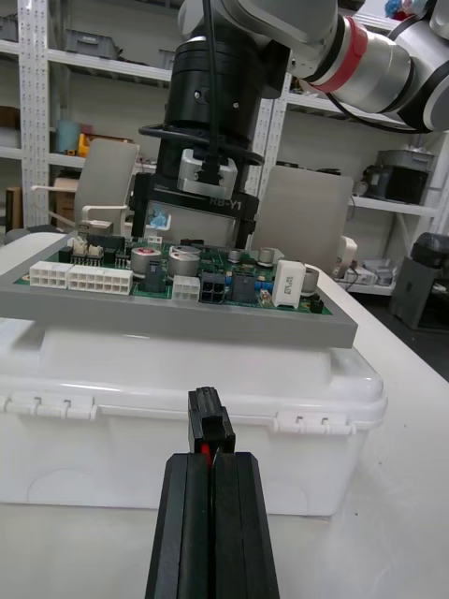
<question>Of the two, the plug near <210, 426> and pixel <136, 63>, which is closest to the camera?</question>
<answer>the plug near <210, 426></answer>
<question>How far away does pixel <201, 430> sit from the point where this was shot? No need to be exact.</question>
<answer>114 mm</answer>
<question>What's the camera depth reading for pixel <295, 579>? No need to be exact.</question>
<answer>209 mm</answer>
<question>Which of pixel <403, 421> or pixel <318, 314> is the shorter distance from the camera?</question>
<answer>pixel <318, 314></answer>
